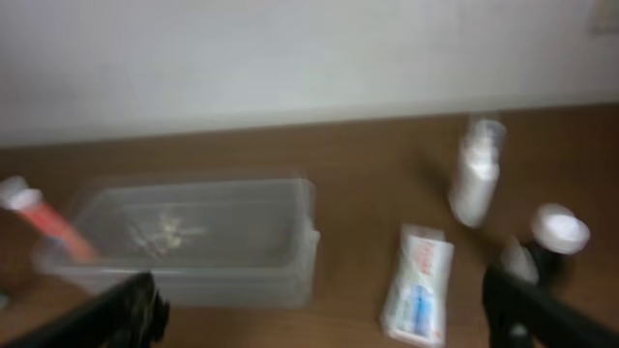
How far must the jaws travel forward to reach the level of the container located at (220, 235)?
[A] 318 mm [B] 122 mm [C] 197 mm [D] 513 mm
A

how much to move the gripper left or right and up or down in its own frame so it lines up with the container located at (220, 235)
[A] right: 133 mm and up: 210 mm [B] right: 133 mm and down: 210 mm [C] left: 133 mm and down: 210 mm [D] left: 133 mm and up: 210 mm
C

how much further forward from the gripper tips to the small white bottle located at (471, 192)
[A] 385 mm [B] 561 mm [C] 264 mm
C

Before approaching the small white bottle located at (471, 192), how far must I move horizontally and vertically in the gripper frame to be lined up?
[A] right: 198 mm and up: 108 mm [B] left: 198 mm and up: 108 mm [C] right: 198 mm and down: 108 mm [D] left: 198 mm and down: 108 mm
C

